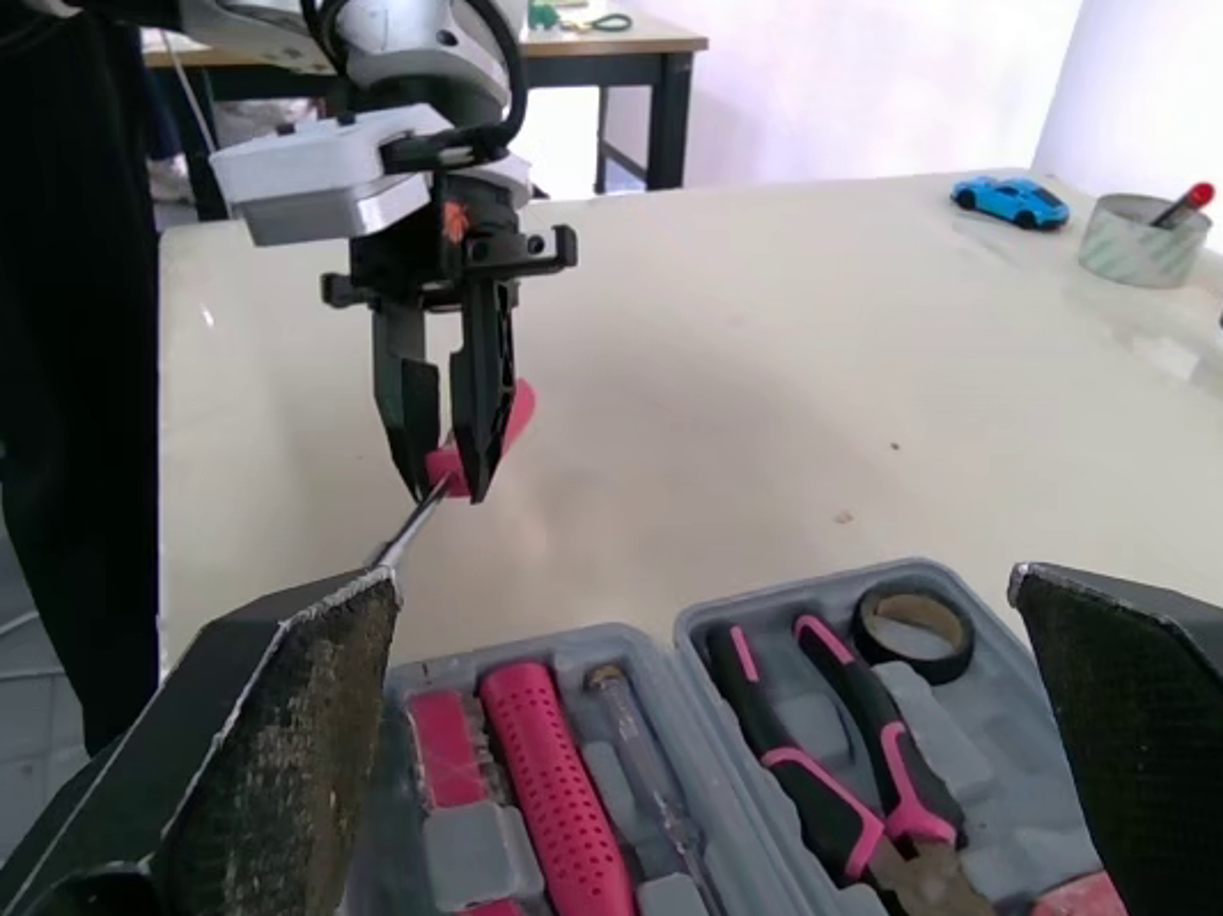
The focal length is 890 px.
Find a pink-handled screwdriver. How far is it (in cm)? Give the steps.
Location: (561, 806)
Endpoints: (549, 895), (625, 868)
Size in pixels = √((625 − 549)² + (895 − 868)²) = 81 px
Physical size ≈ 2.2 cm
Distance = focal length × physical size / size in pixels = 890 × 2.2 / 81 = 24.2 cm
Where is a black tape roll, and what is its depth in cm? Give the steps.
Location: (907, 600)
Endpoints: (856, 607), (974, 645)
Size in pixels = √((974 − 856)² + (645 − 607)²) = 124 px
Physical size ≈ 4.4 cm
Distance = focal length × physical size / size in pixels = 890 × 4.4 / 124 = 31.6 cm
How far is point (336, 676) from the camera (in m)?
0.082
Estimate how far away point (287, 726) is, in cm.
7.1
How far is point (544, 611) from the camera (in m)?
0.348
